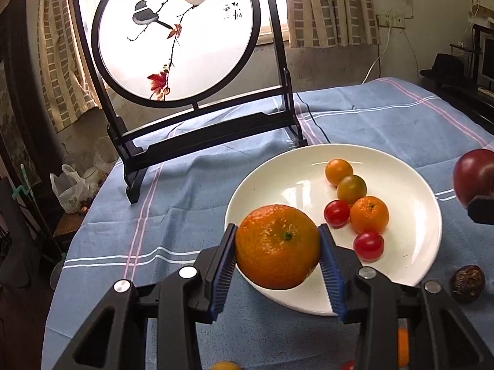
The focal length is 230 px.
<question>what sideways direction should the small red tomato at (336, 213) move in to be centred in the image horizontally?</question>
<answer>left</answer>
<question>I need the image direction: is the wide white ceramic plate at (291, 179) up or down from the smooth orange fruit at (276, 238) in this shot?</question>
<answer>up</answer>
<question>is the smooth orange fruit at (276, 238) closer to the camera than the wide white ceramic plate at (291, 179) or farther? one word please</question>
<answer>closer</answer>
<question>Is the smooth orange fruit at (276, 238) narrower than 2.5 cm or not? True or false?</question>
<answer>false</answer>
